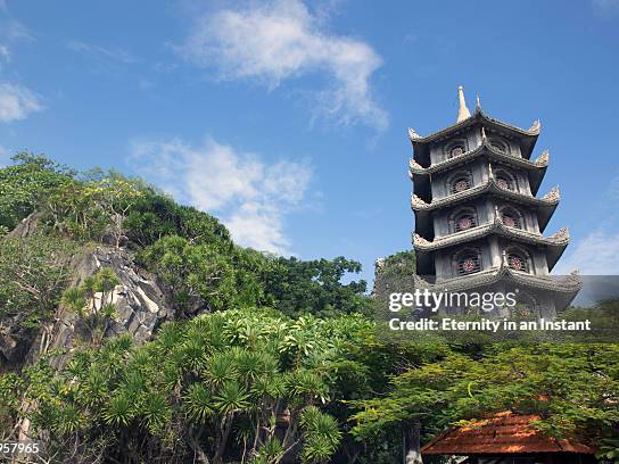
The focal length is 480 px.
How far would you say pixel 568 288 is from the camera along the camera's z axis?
68.6 feet

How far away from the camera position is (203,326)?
17716mm

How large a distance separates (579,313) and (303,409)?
30.4ft

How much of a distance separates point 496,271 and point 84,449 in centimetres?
1714

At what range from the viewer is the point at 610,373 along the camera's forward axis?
10172 mm

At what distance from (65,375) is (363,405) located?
11.8 m

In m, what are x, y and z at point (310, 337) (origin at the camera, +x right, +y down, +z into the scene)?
(0.02, 3.94, 17.98)

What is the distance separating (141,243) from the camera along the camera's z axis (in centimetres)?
3114

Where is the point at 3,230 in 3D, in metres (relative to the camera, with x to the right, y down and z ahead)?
(-16.67, -0.09, 26.39)

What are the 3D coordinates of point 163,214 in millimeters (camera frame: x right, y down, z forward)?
(-9729, -1171, 32103)

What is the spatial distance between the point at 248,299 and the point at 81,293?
366 inches

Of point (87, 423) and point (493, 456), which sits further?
point (87, 423)

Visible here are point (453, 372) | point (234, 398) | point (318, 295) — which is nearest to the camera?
point (453, 372)

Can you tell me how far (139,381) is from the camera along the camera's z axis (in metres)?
15.9

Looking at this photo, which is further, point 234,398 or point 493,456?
point 234,398

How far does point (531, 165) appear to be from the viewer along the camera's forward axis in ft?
79.4

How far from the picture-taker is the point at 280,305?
32358 millimetres

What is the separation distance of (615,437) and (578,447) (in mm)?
831

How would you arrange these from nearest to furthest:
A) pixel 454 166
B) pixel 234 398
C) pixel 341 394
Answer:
pixel 234 398, pixel 341 394, pixel 454 166

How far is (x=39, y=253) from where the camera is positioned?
2447 centimetres

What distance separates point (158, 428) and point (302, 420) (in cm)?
455

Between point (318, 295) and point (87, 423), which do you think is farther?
point (318, 295)

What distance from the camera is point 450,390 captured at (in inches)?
444
